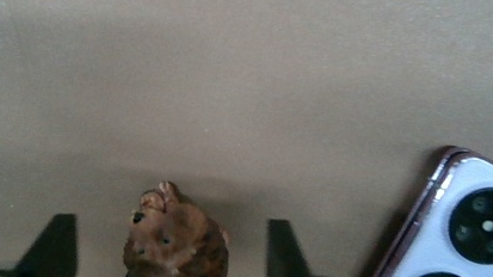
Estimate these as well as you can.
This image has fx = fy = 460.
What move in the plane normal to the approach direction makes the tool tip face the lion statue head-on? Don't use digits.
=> Zero centimetres right, one centimetre up
